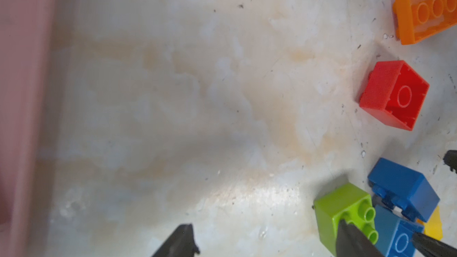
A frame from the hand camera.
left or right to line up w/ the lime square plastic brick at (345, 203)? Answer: Right.
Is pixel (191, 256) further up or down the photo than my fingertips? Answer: Down.
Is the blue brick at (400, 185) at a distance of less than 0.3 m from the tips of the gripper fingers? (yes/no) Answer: Yes.
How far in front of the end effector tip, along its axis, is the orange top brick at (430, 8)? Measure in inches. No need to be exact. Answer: About 4 in.
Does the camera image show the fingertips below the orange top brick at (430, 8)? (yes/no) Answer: Yes.
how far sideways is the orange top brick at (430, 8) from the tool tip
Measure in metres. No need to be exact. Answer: Right 0.12 m.
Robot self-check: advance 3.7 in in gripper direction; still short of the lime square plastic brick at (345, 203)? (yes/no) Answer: No.
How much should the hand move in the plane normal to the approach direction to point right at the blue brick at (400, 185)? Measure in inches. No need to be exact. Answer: Right 4 in and down 1 in.
